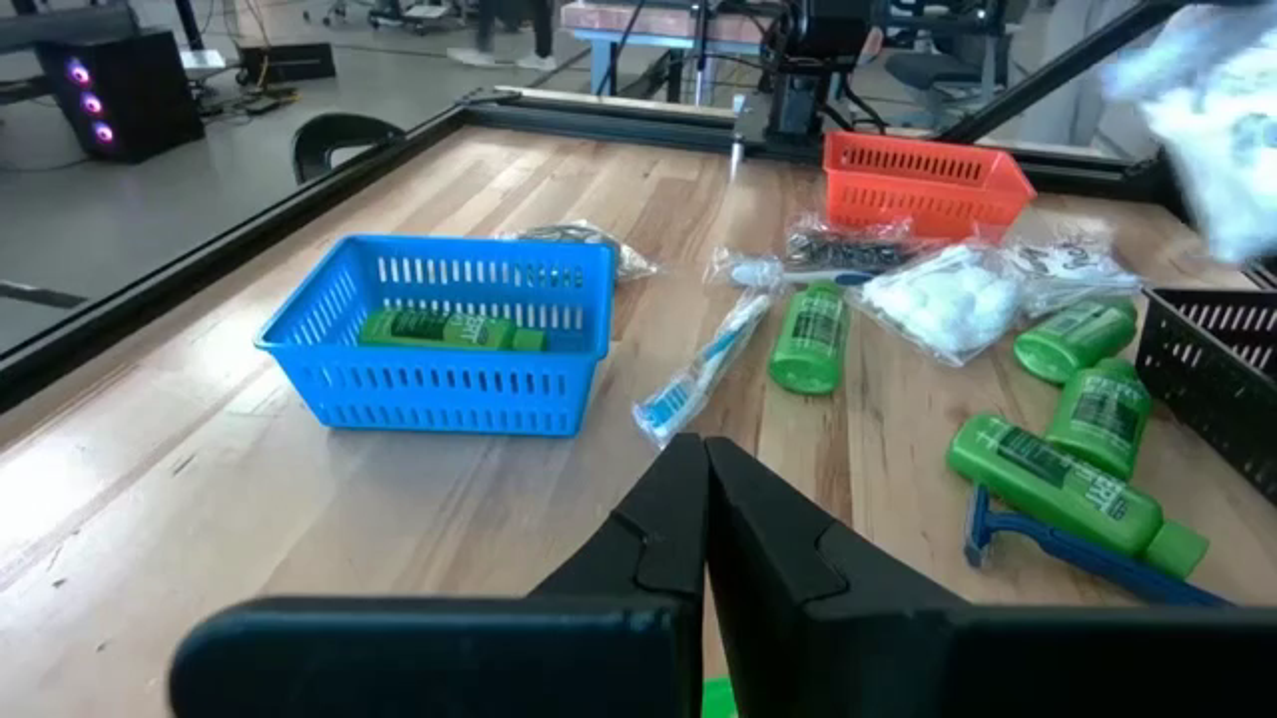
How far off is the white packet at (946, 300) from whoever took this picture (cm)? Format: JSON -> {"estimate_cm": 40.1}
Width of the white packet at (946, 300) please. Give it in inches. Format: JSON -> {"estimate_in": 3.3}
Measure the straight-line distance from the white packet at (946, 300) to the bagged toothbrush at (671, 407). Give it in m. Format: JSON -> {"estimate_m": 0.201}
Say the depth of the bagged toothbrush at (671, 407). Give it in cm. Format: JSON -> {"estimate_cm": 32.5}
